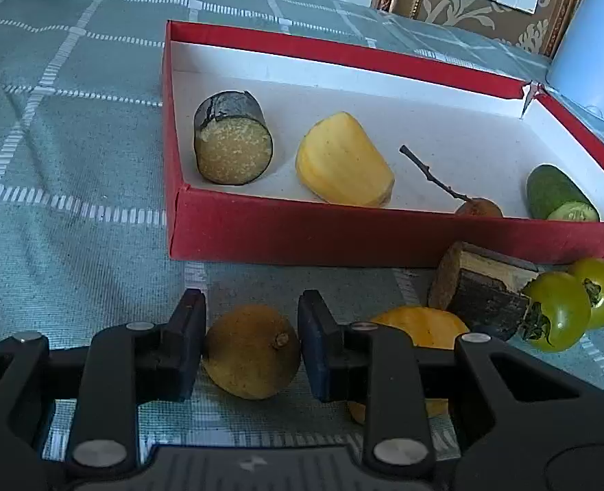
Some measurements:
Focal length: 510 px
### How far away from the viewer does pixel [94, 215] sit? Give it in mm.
198

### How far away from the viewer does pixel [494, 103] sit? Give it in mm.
406

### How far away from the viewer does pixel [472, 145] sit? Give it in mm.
350

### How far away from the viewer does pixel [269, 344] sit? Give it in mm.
135

